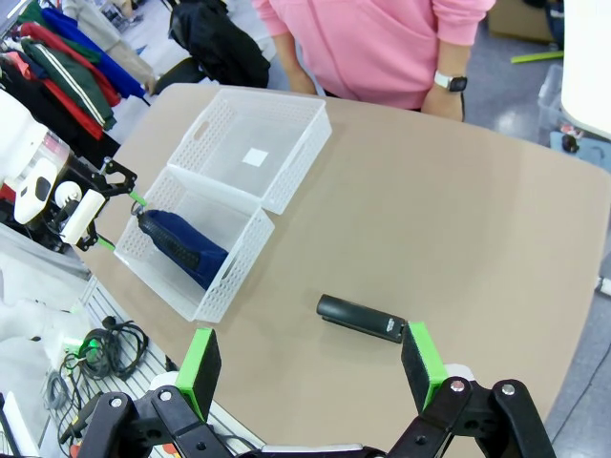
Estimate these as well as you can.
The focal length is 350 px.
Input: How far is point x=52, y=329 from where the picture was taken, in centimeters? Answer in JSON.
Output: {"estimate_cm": 75.2}
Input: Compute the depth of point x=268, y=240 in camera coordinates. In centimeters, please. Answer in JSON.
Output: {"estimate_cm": 58.6}
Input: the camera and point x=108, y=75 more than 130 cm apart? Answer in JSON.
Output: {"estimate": true}
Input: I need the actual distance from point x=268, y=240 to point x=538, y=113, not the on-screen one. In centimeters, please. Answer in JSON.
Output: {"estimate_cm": 162.8}
